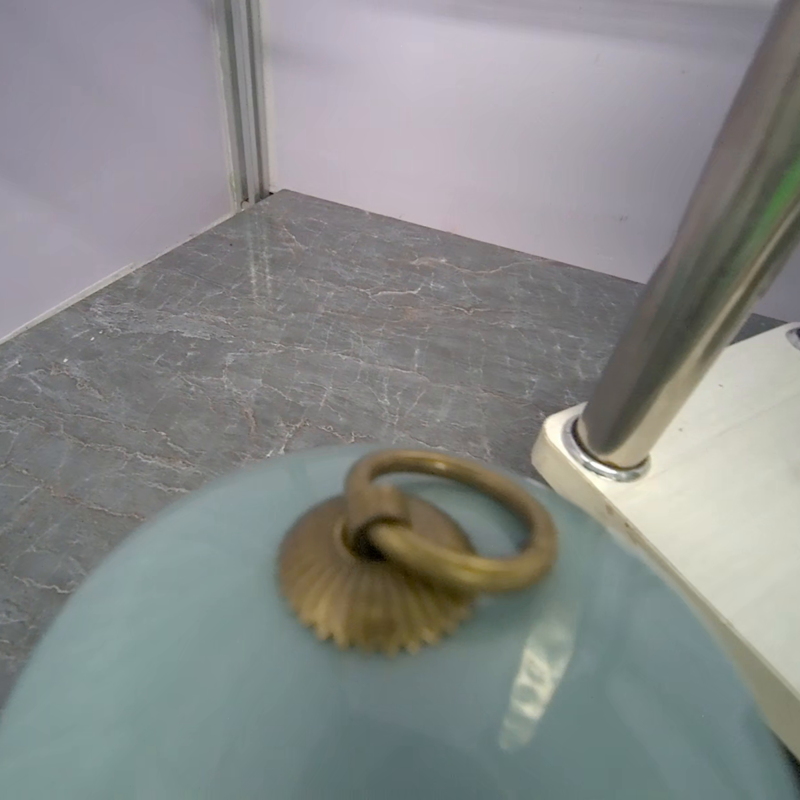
**how much distance between gripper fingers and the olive green tea canister**
44 millimeters

